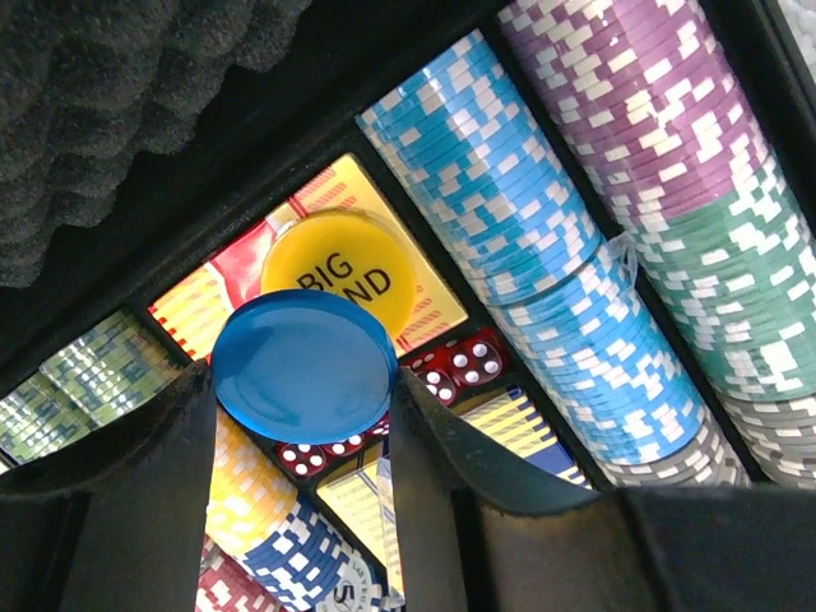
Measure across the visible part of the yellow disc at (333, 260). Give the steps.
Actual span ~ 4.6 cm
Edge pixels: (275, 241), (414, 288)
Span in pixels = sqrt((414 - 275)**2 + (288 - 241)**2) = 147 px
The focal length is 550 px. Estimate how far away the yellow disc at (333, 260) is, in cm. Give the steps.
Distance from the camera = focal length * actual span / span in pixels = 550 * 4.6 / 147 = 17.2 cm
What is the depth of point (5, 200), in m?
0.109
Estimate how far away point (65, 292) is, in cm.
18.1
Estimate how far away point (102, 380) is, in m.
0.190
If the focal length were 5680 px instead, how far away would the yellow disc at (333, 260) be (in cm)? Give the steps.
Distance from the camera = focal length * actual span / span in pixels = 5680 * 4.6 / 147 = 177.7 cm
